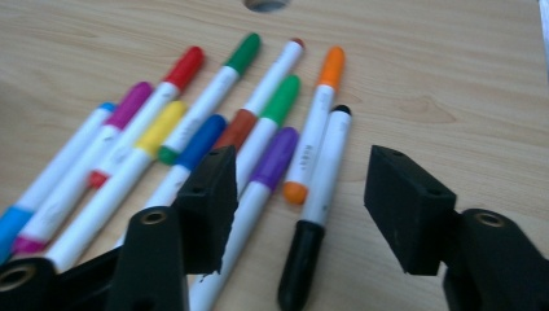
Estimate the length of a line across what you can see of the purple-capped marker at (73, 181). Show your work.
Physical size ≈ 13.4 cm
Edges: (23, 253), (143, 82)
Size in pixels = √((143 − 23)² + (253 − 82)²) = 209 px
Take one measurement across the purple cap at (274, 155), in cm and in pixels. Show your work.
Physical size ≈ 1.6 cm
Edges: (266, 151), (287, 163)
Size in pixels = √((287 − 266)² + (163 − 151)²) = 24 px
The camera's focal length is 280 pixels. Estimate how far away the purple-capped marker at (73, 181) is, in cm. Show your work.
Distance = focal length × physical size ÷ size in pixels = 280 × 13.4 ÷ 209 = 18.0 cm
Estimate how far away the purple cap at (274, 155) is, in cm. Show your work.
Distance = focal length × physical size ÷ size in pixels = 280 × 1.6 ÷ 24 = 18.7 cm
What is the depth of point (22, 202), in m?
0.172
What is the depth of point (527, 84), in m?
0.214
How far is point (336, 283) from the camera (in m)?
0.152
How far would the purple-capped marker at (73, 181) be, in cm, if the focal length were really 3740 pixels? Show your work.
Distance = focal length × physical size ÷ size in pixels = 3740 × 13.4 ÷ 209 = 239.8 cm
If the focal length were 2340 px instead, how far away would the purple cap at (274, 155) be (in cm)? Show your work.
Distance = focal length × physical size ÷ size in pixels = 2340 × 1.6 ÷ 24 = 156.0 cm
